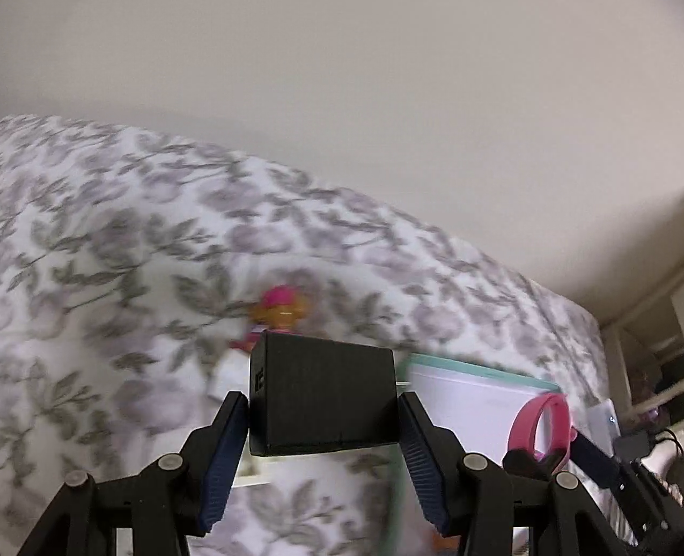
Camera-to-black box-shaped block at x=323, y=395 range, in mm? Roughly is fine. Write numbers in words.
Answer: one hundred one millimetres
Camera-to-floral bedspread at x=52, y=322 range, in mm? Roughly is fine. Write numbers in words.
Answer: two hundred eight millimetres
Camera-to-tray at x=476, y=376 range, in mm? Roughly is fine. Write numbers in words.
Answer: three hundred nine millimetres
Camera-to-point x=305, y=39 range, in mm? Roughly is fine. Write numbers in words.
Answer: three hundred eighteen millimetres
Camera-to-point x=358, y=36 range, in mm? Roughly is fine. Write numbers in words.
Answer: three hundred eight millimetres
